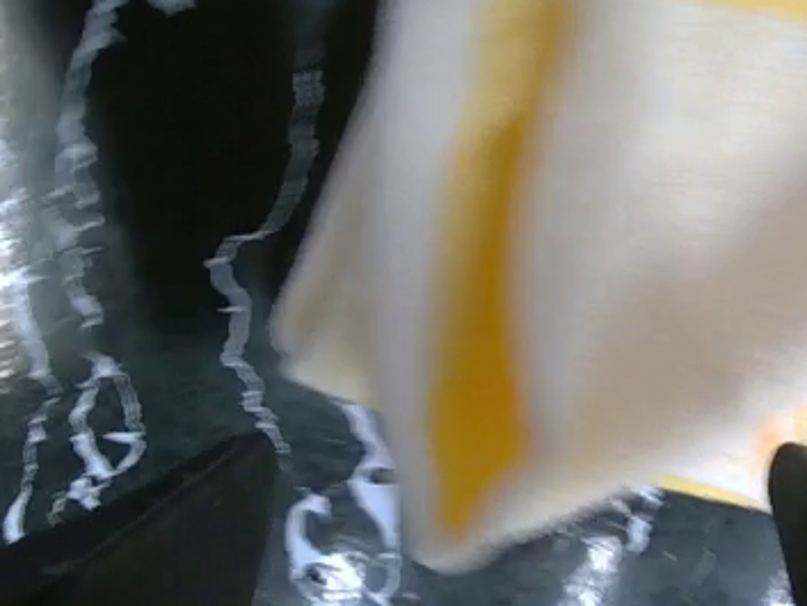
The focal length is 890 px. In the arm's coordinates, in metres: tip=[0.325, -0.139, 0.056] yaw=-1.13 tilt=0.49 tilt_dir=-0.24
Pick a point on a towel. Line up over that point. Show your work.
Towel: at (755, 140)
Spot straight below the gripper: (483, 393)
Offset right in the picture ≈ 0.056 m
Offset up in the picture ≈ 0.043 m
Picture right, in the arm's axes = (cos(yaw), sin(yaw)) = (cos(-1.13), sin(-1.13)) = (0.427, -0.904)
Picture up, in the arm's axes = (-sin(yaw), cos(yaw)) = (0.904, 0.427)
Move = offset right × picture right + offset up × picture up = 0.056 × (0.427, -0.904) + 0.043 × (0.904, 0.427) = (0.063, -0.032) m
Goal = tip + move = (0.325, -0.139) + (0.063, -0.032) = (0.388, -0.171) m
Length of the move = √(0.063² + (-0.032)²) = 0.071 m
Lined up before moving (within 0.02 m)? 0.071 ≥ 0.02, so no
